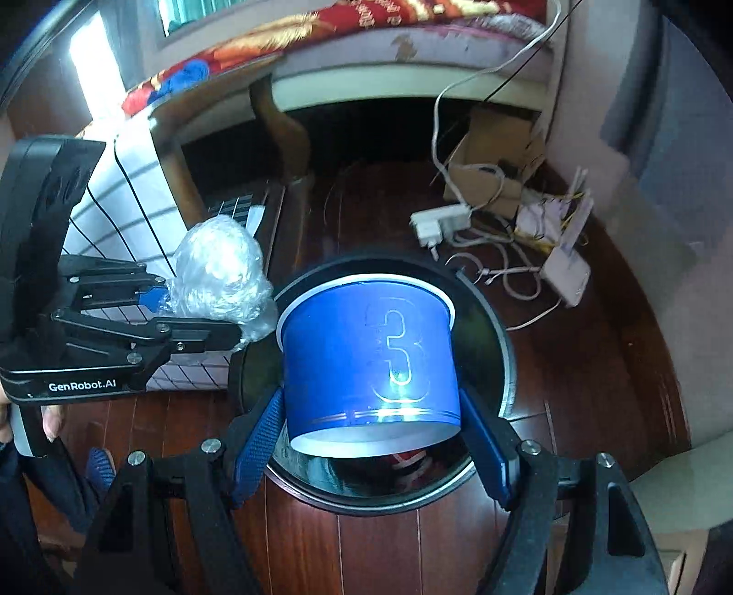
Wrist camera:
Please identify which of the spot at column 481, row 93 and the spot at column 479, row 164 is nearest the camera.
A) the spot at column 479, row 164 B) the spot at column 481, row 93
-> B
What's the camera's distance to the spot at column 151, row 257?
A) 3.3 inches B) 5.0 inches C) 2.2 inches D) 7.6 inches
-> D
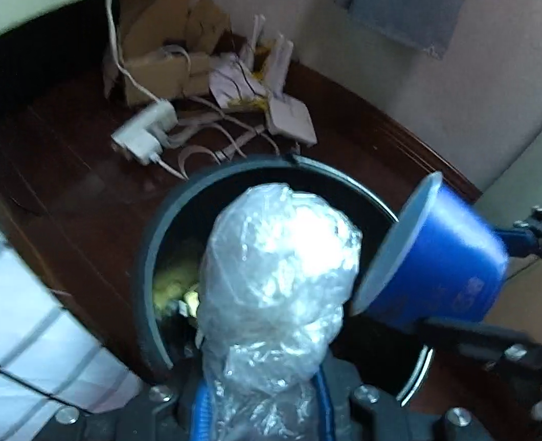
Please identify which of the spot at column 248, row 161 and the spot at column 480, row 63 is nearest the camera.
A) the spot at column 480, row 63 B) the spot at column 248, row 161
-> B
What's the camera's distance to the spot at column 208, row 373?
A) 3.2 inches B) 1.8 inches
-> A
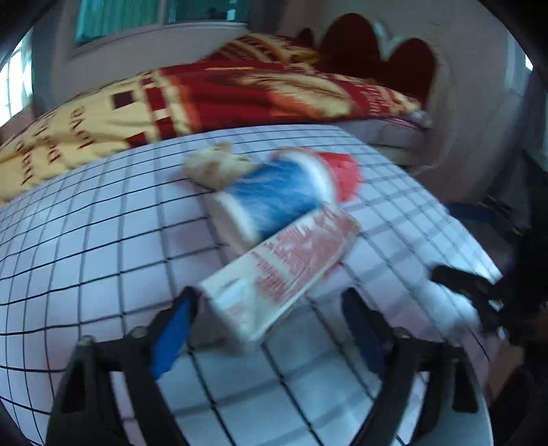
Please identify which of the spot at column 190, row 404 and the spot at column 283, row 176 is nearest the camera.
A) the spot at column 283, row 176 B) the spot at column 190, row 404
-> B
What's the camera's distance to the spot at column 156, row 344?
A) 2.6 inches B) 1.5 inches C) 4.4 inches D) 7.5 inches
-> A
